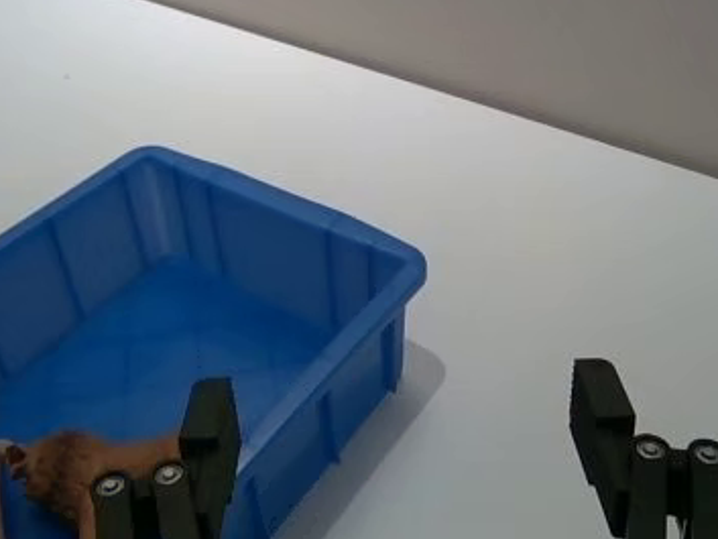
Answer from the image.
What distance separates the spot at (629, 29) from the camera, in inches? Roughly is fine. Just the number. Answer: 19
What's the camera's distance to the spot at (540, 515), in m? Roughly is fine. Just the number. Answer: 0.34
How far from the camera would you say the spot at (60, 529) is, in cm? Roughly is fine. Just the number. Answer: 34
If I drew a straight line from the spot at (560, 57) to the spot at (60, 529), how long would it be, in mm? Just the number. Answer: 409
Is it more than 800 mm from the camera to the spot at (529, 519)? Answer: No.
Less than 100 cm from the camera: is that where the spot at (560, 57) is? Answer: Yes.
